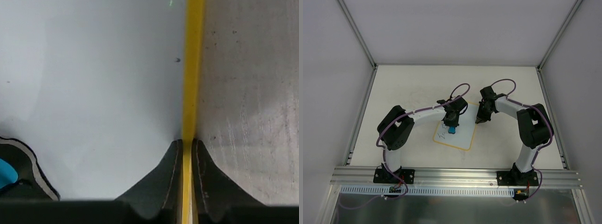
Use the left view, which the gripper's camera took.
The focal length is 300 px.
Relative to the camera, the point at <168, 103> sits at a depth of 5.5 in.
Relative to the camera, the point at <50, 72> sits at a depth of 6.2 in.
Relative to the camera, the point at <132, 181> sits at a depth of 7.7 in.
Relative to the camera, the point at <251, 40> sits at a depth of 4.1 in.
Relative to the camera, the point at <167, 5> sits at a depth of 4.3 in.
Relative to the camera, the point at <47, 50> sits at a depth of 5.8 in.
